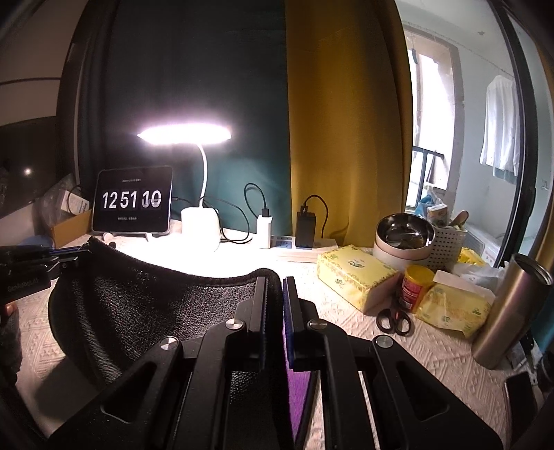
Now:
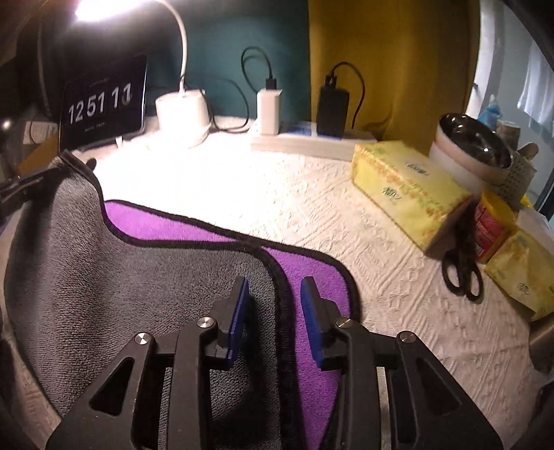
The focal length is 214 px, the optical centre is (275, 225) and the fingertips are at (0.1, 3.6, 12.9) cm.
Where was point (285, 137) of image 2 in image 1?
[274, 249]
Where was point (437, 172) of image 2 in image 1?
[371, 263]
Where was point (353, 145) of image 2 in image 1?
[318, 254]
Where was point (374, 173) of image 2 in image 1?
[329, 271]
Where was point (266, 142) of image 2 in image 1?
[262, 252]
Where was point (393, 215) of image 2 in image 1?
[342, 294]
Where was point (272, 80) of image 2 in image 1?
[266, 209]
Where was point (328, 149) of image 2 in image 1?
[303, 256]
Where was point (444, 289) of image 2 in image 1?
[377, 331]
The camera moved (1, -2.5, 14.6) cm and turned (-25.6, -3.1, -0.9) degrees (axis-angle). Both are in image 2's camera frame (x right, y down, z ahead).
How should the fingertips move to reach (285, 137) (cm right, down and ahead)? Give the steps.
Same point in image 1: (274, 249)
Lens distortion: too large to triangulate
Depth by eye ≈ 26.7 cm
Right of the camera ≈ 1.4 cm
Down from the camera ≈ -11.7 cm
From the fingertips = (right, down, depth) − fingertips = (1.4, -11.7, 26.7) − (0.1, 3.6, 12.9) = (1.3, -15.3, 13.8) cm
Would closing now pinch that exact spot? no
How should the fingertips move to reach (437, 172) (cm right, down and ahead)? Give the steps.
Same point in image 1: (371, 263)
Lens distortion: too large to triangulate
Depth by eye ≈ 17.3 cm
Right of the camera ≈ 17.2 cm
Down from the camera ≈ -5.7 cm
From the fingertips = (right, down, depth) − fingertips = (17.2, -5.7, 17.3) − (0.1, 3.6, 12.9) = (17.1, -9.3, 4.4) cm
Would closing now pinch that exact spot? no
